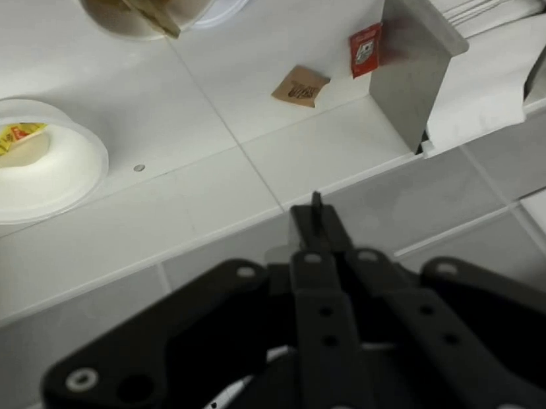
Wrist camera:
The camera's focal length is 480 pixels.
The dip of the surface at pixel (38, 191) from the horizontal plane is 50°.
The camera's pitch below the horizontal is 26°.
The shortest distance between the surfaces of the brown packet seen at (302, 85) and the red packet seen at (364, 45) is 3cm.
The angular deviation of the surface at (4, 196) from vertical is 39°.
